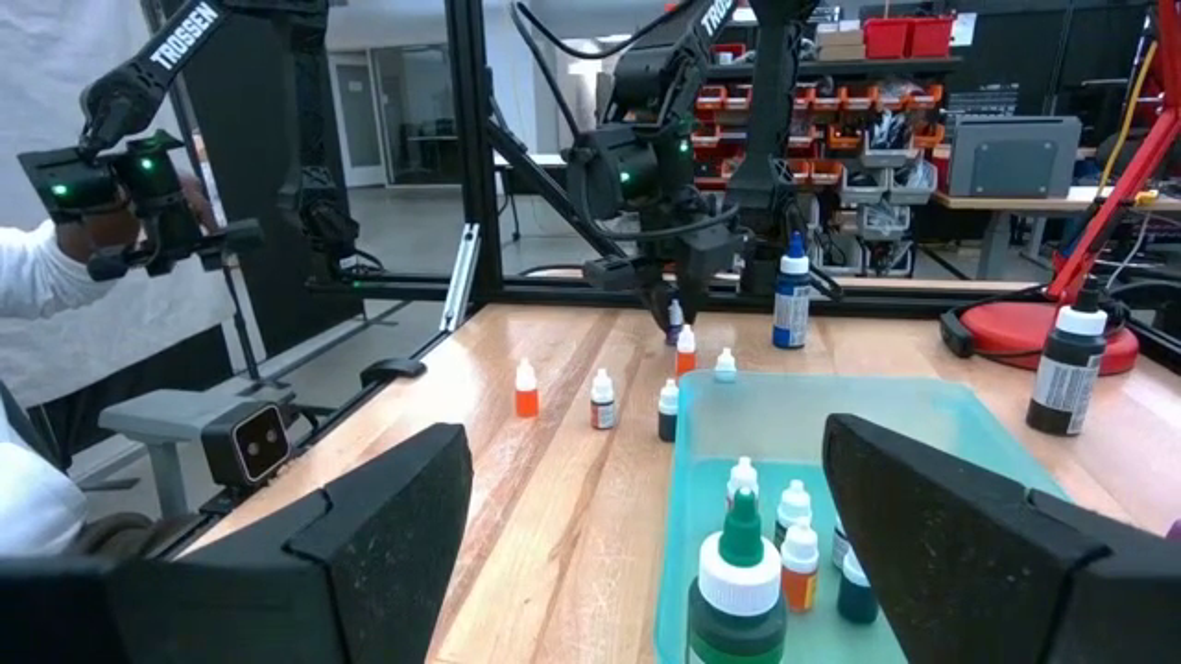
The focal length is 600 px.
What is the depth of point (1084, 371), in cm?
42.7
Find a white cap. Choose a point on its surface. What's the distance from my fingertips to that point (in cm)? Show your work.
Where the fingertips would meet: at (648, 437), depth ~ 10.9 cm
White cap: at (801, 543), depth ~ 29.0 cm
Forward = object depth - fingertip depth = 29.0 - 10.9 = 18.1 cm
Right of the fingertips ~ 9.2 cm
Down from the fingertips ~ 8.2 cm
Total distance = sqrt(forward**2 + right**2 + down**2) = sqrt(18.1**2 + 9.2**2 + 8.2**2) = 21.9 cm
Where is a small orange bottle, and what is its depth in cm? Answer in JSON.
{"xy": [526, 379], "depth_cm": 49.7}
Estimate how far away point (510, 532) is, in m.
0.364
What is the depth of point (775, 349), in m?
0.624
